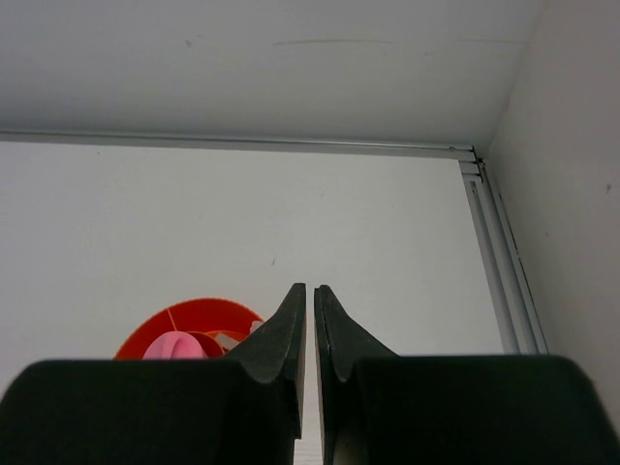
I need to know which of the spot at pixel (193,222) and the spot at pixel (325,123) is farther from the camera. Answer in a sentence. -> That's the spot at pixel (325,123).
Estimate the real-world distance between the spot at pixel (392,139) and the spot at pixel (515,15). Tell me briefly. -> Somewhere around 9.6 in.
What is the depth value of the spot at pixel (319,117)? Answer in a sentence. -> It's roughly 25.4 in from the lens.
